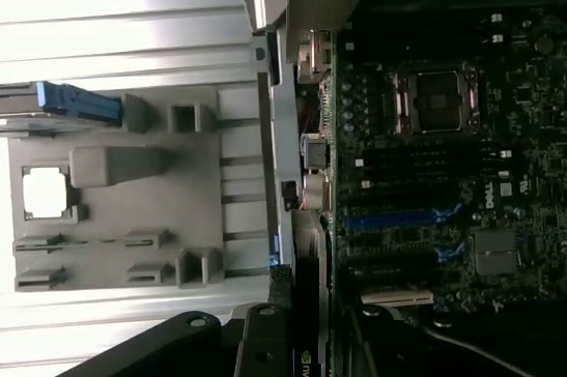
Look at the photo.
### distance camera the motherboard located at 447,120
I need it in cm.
It's about 41.3 cm away.

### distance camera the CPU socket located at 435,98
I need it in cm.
It's about 41.3 cm away.

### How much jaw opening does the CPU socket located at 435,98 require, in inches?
Close to 3.3 in.

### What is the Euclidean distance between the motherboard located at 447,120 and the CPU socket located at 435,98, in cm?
Close to 2.5 cm.

